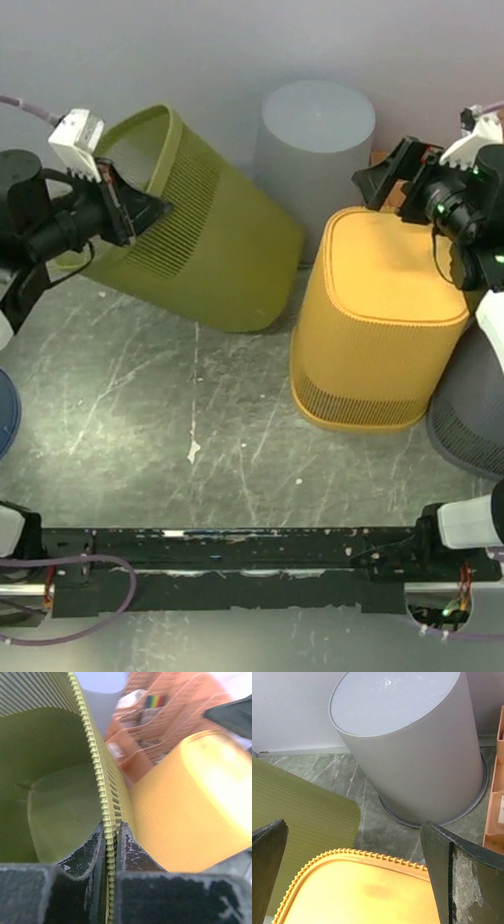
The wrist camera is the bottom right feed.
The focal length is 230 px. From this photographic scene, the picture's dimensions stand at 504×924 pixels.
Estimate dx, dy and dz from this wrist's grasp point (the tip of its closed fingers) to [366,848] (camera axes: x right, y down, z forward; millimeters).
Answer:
(-12, 96, 372)

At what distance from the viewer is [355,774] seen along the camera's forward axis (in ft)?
2.070

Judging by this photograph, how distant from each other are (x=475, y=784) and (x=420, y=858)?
17.8 centimetres

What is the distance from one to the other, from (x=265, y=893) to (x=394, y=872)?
9.1 cm

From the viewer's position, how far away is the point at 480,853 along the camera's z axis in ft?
0.295

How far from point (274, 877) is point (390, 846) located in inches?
15.39

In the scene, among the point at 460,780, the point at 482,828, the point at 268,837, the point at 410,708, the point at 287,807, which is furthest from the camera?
the point at 482,828

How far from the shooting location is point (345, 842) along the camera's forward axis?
1.140 feet

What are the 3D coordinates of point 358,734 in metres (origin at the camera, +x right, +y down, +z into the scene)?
(-0.025, -0.082, 0.293)

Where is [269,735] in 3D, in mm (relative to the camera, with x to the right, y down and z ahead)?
(-371, -216, 755)

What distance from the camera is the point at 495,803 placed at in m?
0.419

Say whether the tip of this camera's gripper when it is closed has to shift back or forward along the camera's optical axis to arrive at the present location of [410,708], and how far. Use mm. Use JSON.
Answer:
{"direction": "forward", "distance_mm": 129}

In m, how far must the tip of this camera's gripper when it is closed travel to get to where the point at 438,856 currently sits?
0.057

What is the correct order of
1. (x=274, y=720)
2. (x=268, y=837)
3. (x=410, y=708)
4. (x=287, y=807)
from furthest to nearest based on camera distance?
(x=274, y=720)
(x=287, y=807)
(x=410, y=708)
(x=268, y=837)

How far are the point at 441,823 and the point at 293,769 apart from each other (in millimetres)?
515

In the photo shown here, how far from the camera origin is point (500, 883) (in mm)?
66

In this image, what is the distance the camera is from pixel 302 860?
315 mm

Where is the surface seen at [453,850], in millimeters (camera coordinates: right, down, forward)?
(32, 22, 99)

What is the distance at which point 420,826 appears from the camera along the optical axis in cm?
48.7

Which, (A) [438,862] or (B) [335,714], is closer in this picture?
(A) [438,862]

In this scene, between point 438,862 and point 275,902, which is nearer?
point 438,862

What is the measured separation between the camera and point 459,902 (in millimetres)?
93

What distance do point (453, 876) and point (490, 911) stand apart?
1.06 inches

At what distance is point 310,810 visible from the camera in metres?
0.332

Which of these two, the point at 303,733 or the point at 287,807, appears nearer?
the point at 287,807

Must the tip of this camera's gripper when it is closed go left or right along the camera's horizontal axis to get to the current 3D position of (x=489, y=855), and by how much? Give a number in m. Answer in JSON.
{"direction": "right", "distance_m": 0.058}

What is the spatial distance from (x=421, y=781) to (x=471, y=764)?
4.04 inches
